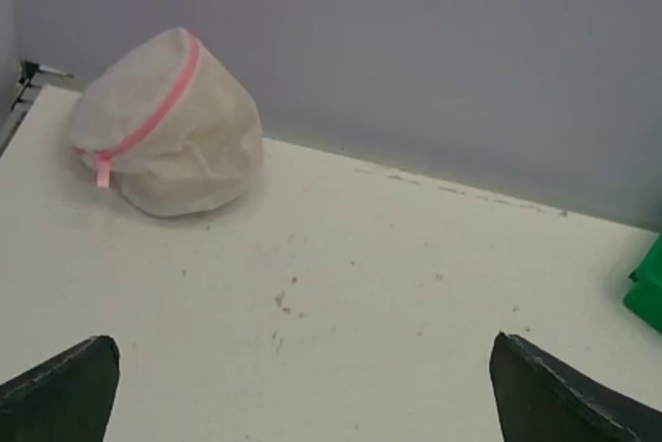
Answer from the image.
Query: Estimate the width of the bag seen at (165, 128): is it above 0.3 metres? Format: JSON
Result: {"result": false}
Query: If the pink zip seen at (103, 155) had to go to where the bag seen at (165, 128) is, what would the move be in the camera's left/right, up/down and forward/back directions? I need it in m. Use signs: + is right and up and forward. Format: JSON
Result: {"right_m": 0.061, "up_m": 0.022, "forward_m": -0.015}
